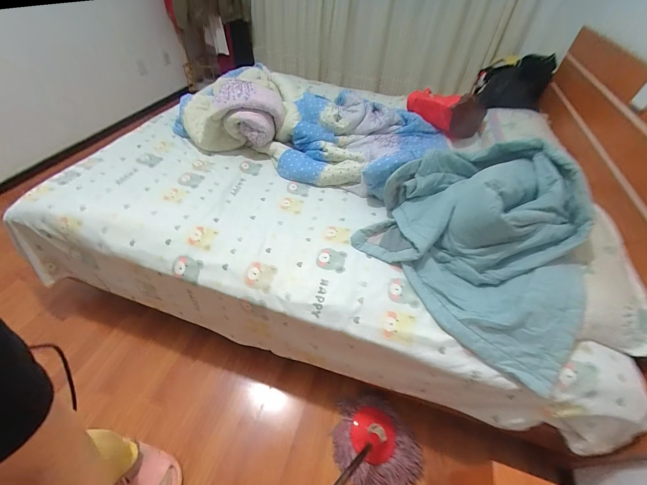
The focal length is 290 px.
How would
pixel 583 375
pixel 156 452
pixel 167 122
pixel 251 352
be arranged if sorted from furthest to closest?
pixel 167 122 > pixel 251 352 > pixel 156 452 > pixel 583 375

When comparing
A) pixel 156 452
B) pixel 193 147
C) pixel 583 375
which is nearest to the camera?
pixel 583 375

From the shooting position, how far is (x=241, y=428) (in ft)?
3.376

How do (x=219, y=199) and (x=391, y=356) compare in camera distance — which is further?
(x=219, y=199)

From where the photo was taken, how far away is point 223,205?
43.21 inches

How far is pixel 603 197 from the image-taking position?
1228 millimetres

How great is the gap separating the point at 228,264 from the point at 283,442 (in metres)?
0.669

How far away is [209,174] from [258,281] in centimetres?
63.5

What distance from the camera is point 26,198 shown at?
1014mm

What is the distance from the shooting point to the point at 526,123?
1.527 metres

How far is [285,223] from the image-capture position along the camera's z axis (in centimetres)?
104.2

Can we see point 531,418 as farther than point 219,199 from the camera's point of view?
No

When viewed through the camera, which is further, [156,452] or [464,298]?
[156,452]

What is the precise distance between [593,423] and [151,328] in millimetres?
1580

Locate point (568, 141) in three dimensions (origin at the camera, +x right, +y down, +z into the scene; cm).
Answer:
(114.8, -47.2, 133.7)

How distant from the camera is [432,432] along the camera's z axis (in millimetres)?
1091

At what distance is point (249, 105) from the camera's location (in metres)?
1.226

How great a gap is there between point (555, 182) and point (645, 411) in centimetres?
61.7

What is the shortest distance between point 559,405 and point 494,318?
0.838ft

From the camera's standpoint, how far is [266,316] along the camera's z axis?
2.842 ft

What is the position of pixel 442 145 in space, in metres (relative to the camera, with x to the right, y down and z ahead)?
(0.627, -0.512, 1.501)

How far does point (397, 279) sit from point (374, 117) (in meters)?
0.954

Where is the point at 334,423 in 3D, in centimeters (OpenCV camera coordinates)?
(4.2, 65.8, 103.5)
